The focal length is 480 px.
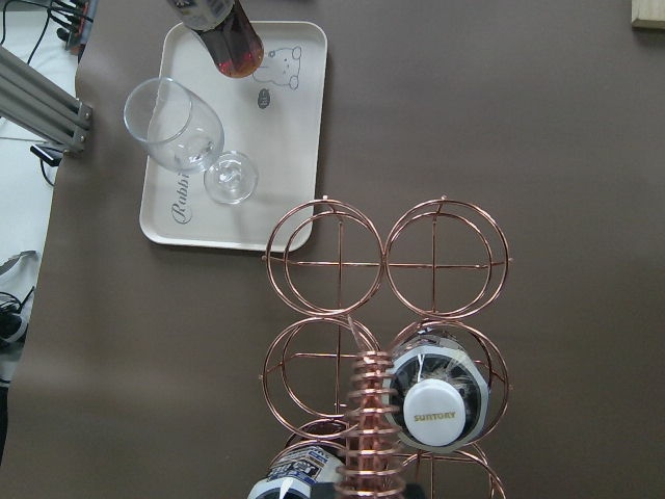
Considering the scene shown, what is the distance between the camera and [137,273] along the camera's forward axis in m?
0.612

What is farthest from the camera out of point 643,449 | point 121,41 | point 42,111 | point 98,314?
point 121,41

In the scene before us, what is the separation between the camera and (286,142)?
61.4 cm

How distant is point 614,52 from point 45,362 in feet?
2.631

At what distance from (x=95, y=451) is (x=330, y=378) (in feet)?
0.990

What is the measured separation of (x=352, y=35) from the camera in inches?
24.69

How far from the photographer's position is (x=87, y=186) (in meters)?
0.633

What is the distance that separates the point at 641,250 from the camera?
54.7 cm

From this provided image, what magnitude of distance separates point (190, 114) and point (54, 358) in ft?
1.270

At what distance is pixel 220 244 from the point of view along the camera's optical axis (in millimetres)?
598

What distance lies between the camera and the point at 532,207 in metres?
0.568

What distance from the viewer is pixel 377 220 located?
23.14 inches

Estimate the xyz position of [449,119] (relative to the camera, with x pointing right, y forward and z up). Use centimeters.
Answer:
(14.3, 59.6, 16.4)

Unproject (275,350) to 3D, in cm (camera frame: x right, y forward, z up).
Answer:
(-6.8, 57.8, -11.8)

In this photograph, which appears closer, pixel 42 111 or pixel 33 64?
pixel 42 111

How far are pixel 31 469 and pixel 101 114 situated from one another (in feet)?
1.504

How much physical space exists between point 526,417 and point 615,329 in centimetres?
14.0

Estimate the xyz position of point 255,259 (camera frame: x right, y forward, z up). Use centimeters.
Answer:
(-9.6, 59.7, -0.9)

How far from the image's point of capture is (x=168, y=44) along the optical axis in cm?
64.5

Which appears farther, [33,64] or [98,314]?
[33,64]

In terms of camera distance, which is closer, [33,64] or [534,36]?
[534,36]

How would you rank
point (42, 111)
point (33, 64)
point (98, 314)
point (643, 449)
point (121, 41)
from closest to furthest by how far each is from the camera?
point (643, 449)
point (42, 111)
point (98, 314)
point (121, 41)
point (33, 64)

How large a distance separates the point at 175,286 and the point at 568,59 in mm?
560
